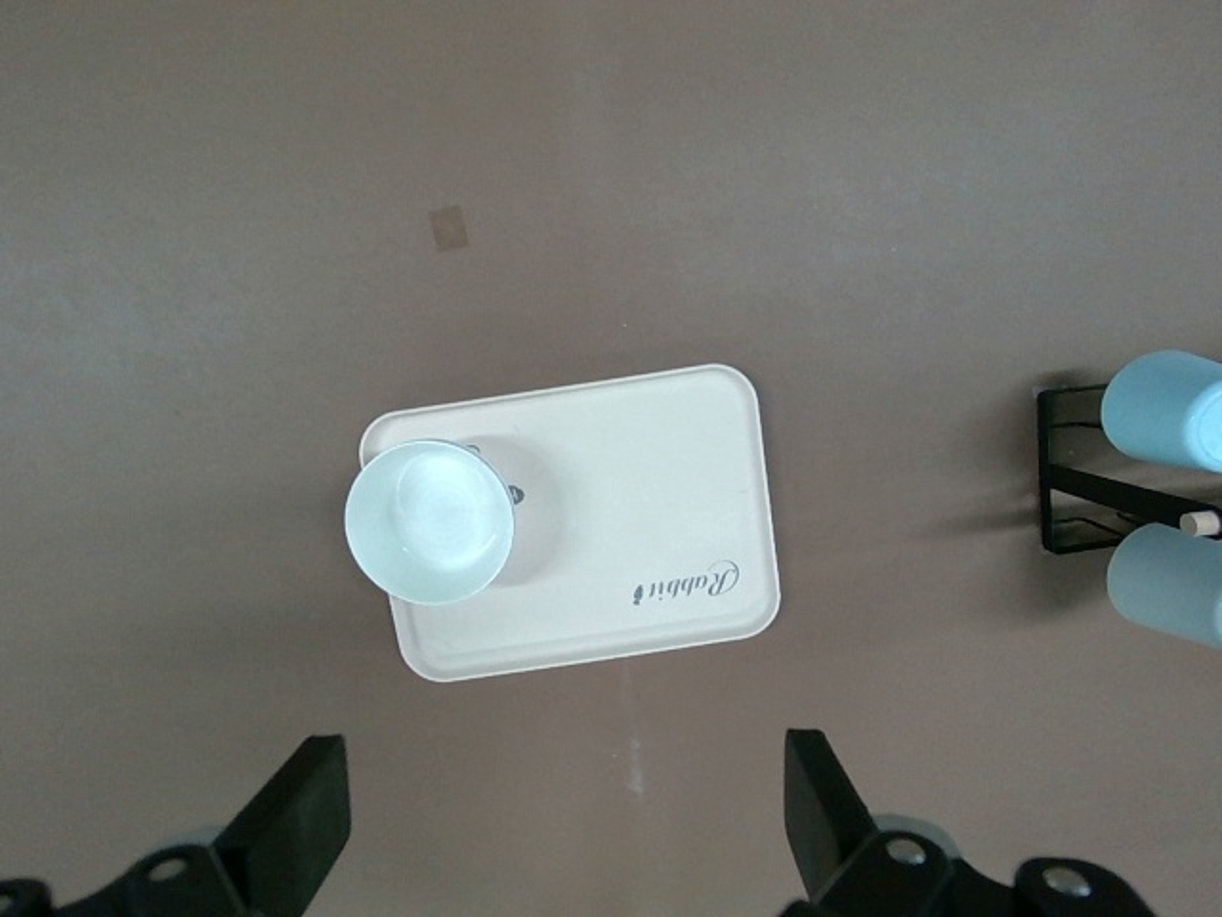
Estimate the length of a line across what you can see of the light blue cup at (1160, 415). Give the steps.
True span ≈ 7.3 cm
Edges: (1160, 352), (1160, 463)
Span in the image = 463 - 352 = 111 px
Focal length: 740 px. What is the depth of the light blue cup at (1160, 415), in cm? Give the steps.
Distance from the camera = focal length × true span / span in the image = 740 × 7.3 / 111 = 48.7 cm
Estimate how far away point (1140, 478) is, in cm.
58.6
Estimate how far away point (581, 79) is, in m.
0.534
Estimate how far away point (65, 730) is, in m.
0.608
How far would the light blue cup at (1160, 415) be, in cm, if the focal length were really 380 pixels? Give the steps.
Distance from the camera = focal length × true span / span in the image = 380 × 7.3 / 111 = 25.0 cm
